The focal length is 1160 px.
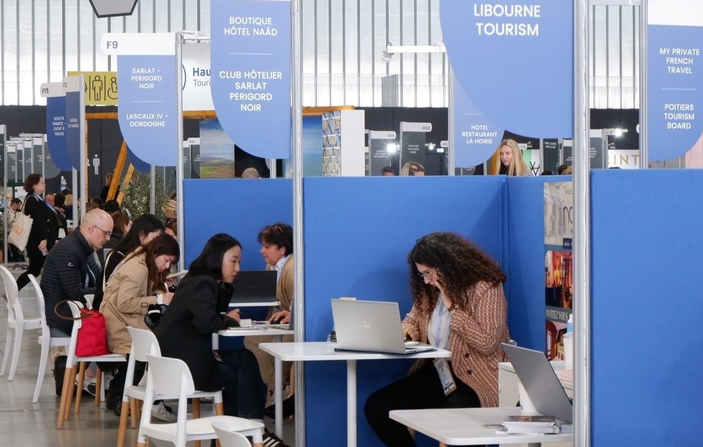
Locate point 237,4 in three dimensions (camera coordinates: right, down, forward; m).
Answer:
(-0.58, -1.11, 5.88)

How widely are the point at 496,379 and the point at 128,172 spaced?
36.2 ft

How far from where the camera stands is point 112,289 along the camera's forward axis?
6.36 meters

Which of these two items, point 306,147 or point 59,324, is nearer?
point 59,324

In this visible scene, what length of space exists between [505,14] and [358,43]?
21955 mm

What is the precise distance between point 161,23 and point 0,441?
64.2 ft

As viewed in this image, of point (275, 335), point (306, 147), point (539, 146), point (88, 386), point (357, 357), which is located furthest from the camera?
point (539, 146)

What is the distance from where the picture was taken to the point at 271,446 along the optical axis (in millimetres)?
5092

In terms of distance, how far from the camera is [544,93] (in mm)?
3000

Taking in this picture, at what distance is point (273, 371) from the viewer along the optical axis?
6.35m

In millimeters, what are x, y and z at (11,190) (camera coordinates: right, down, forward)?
(-5736, -548, 19474)

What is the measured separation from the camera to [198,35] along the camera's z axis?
7.59m

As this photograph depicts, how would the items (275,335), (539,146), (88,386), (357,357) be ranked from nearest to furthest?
1. (357,357)
2. (275,335)
3. (88,386)
4. (539,146)

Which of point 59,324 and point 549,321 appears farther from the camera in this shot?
point 59,324

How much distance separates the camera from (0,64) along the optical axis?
24.2 metres

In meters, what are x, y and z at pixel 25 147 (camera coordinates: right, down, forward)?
(-5.42, -1.26, 19.20)

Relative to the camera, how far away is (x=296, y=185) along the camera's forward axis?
488 centimetres

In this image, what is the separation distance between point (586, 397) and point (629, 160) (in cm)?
1574

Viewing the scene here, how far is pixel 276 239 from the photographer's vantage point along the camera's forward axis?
627 centimetres

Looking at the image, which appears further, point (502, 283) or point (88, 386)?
point (88, 386)

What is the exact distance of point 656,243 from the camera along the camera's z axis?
10.1ft

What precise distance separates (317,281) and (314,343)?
29cm

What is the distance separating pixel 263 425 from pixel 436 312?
897 millimetres
